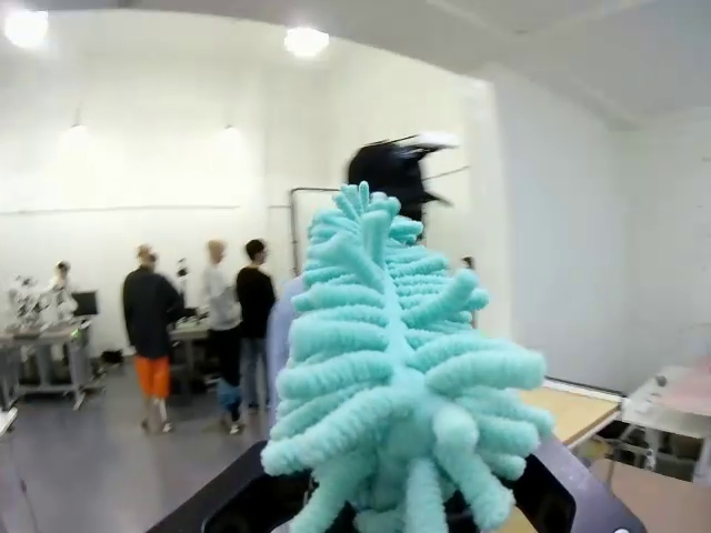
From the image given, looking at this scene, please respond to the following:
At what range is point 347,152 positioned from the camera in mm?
6062

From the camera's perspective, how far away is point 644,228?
280.2 cm

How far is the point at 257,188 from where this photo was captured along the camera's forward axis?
6.302 meters

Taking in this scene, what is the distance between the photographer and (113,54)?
4.908m

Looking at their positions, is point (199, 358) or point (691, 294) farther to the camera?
point (199, 358)

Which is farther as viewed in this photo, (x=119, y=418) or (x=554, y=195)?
(x=119, y=418)

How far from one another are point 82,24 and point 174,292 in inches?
186.59

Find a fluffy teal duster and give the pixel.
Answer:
[389,379]

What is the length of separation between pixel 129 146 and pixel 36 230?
2053 mm

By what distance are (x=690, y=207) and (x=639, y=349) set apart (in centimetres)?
129.4

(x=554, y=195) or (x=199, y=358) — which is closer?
(x=554, y=195)

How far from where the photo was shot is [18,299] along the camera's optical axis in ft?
12.242

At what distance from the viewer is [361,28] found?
1.888 metres

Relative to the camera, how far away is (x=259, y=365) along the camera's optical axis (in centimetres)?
342.9

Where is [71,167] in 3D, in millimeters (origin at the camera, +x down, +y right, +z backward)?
(-1878, -4569, -4911)

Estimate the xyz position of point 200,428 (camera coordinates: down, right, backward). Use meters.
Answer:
(1.444, -1.675, -3.711)

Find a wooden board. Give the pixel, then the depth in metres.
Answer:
(572,412), 1.329 metres

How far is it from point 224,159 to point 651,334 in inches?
244.50

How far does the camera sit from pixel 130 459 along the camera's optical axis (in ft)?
9.694
